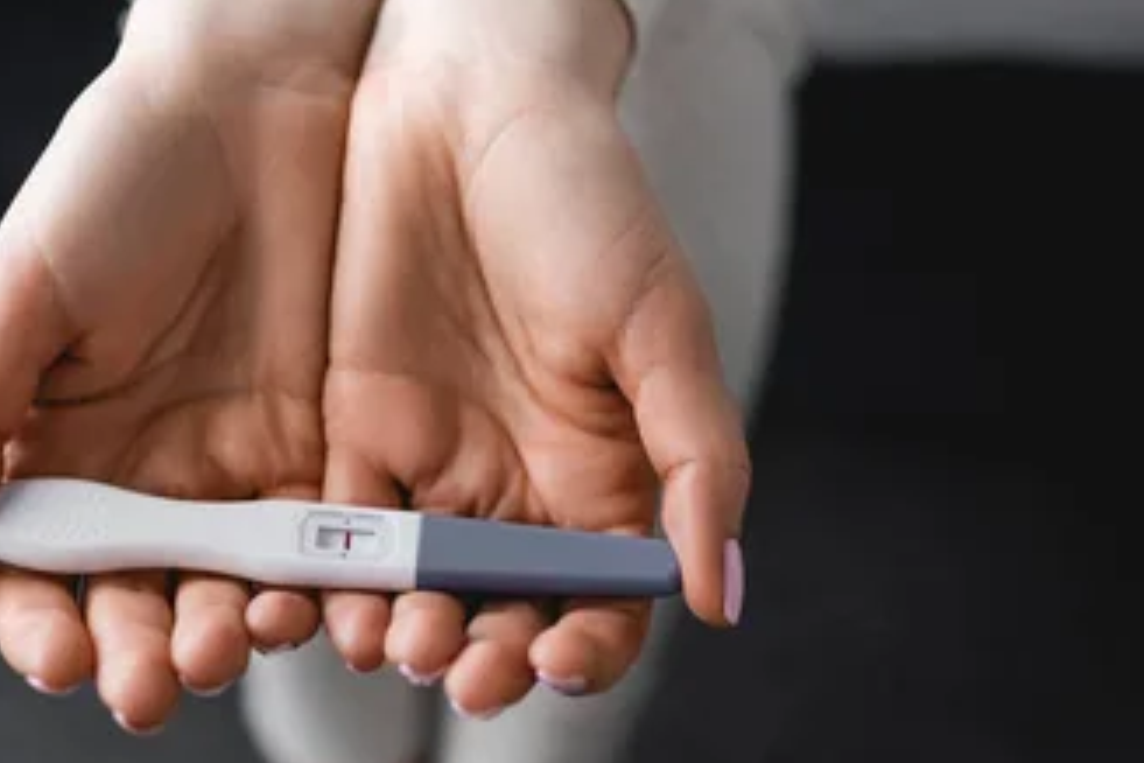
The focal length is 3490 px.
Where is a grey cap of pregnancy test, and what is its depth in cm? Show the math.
Pixel: (540, 561)
Endpoints: (421, 551), (676, 572)
Span in pixels = sqrt((676 - 421)^2 + (572 - 551)^2) = 256 px
Physical span ≈ 5.2 cm
Distance = focal length * physical span / span in pixels = 3490 * 5.2 / 256 = 70.9 cm
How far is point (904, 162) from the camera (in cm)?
95.0
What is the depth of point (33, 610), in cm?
69.6
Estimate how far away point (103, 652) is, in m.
0.696
